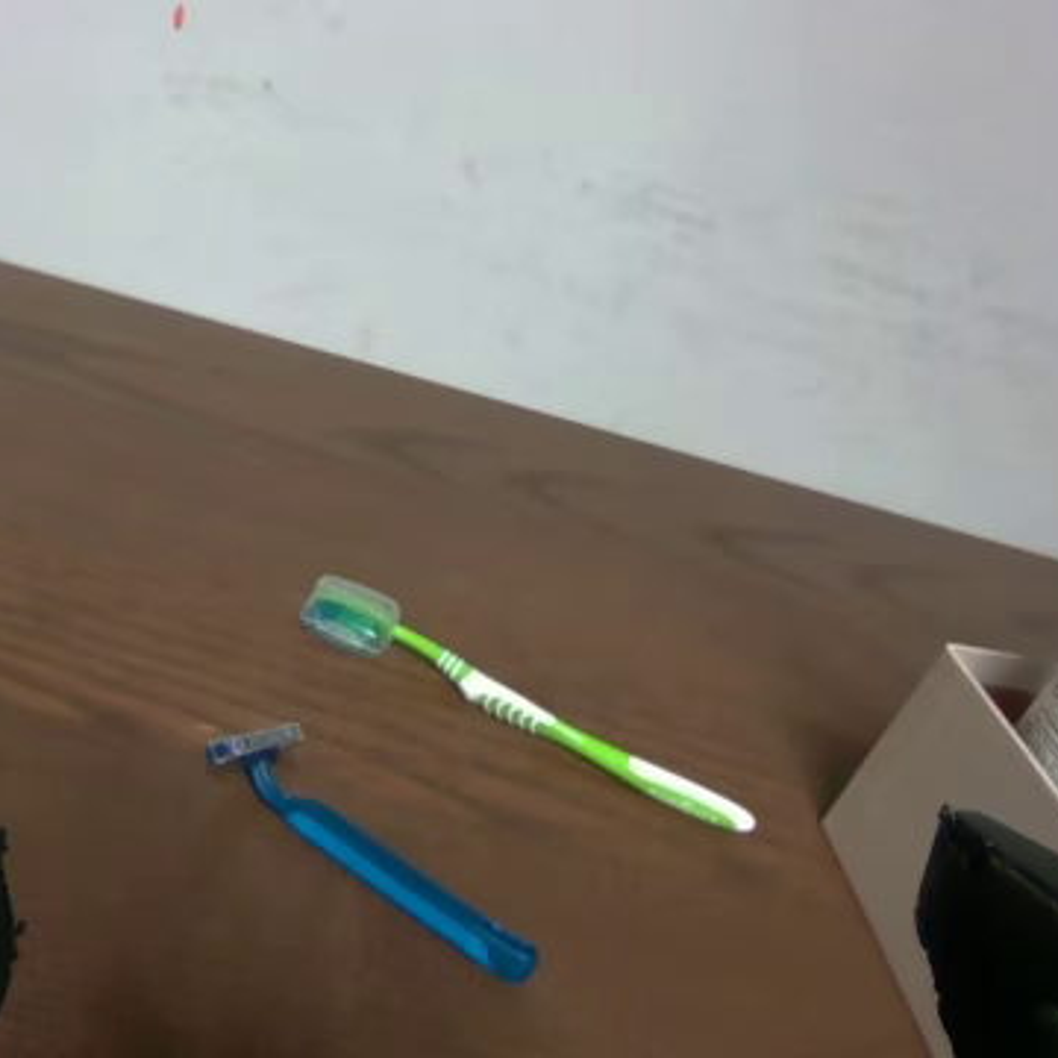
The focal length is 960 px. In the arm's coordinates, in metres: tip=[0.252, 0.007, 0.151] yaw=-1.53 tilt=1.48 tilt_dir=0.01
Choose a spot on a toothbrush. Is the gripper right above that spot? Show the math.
Toothbrush: pixel (354, 615)
Going straight down, the gripper lands: below the image
Gap right in the image ≈ 0.007 m
Gap up in the image ≈ 0.239 m
Image right, in the arm's axes = (cos(yaw), sin(yaw)) = (cos(-1.53), sin(-1.53)) = (0.041, -0.999)
Image up, in the arm's axes = (-sin(yaw), cos(yaw)) = (0.999, 0.041)
Move = gap right × image right + gap up × image up = 0.007 × (0.041, -0.999) + 0.239 × (0.999, 0.041) = (0.239, 0.003) m
Goal = tip + move = (0.252, 0.007) + (0.239, 0.003) = (0.491, 0.010) m
Length of the move = √(0.239² + 0.003²) = 0.239 m
Lined up (within 0.02 m)? 0.239 ≥ 0.02, so no
